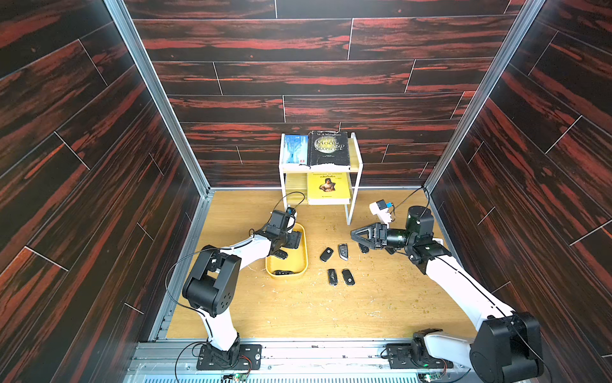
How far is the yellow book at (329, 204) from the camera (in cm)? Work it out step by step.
Edges: (308, 204), (350, 203)
Real size ≈ 16.9 cm
Size in pixels = √((350 − 308)² + (204 − 203)²) = 42 px
Focal length ≈ 230 px
Depth = focal length × real size / size in pixels = 230 × 16.9 / 42 = 92.5 cm
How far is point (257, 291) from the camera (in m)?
0.902
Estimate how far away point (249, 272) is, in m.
0.941
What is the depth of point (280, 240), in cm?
74.8
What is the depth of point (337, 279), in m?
0.916
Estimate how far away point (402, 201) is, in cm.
71.2
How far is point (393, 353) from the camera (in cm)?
75.1
